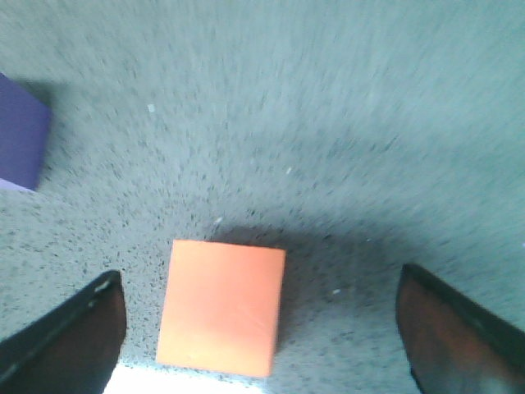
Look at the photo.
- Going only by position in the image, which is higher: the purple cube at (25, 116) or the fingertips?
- the purple cube at (25, 116)
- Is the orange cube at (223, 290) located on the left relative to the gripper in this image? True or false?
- true
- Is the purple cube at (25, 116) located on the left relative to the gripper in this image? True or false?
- true
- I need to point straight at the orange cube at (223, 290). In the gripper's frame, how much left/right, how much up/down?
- left: 2.2 centimeters / down: 5.0 centimeters
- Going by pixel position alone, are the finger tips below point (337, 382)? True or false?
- false
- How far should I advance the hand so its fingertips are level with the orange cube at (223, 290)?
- about 7.5 centimeters
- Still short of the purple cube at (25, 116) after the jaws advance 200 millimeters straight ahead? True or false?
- false
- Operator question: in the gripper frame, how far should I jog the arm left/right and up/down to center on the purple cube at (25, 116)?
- left: 15.3 centimeters / up: 2.2 centimeters
